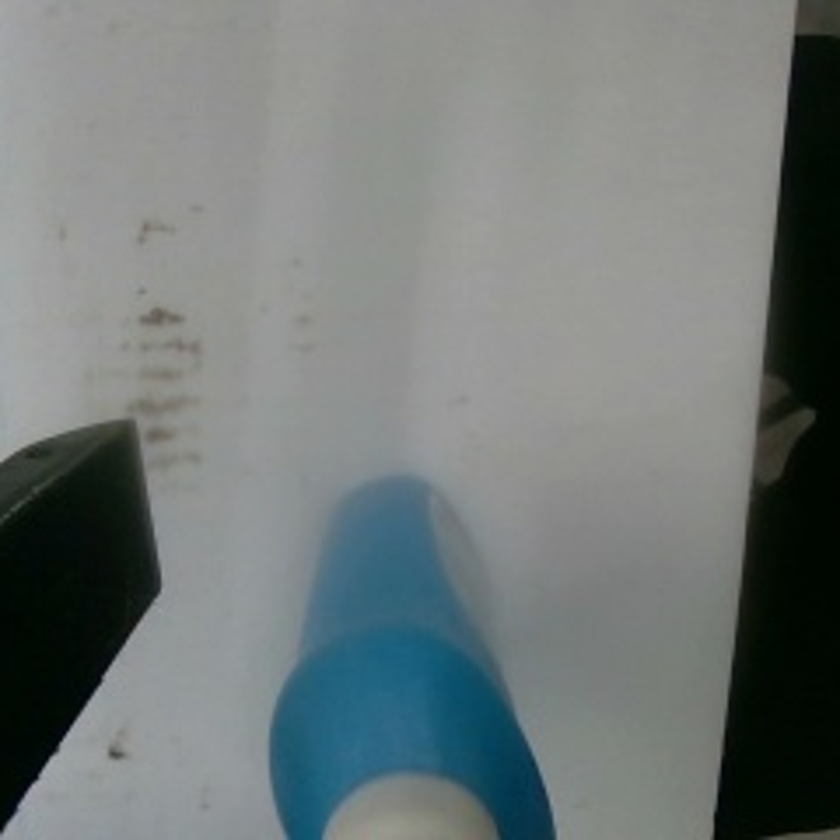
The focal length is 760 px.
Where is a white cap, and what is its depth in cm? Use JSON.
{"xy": [407, 806], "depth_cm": 12.6}
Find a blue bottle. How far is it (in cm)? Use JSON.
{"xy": [404, 761], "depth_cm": 13.5}
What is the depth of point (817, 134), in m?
0.399
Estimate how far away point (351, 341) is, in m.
0.295
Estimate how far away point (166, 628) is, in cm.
30.5
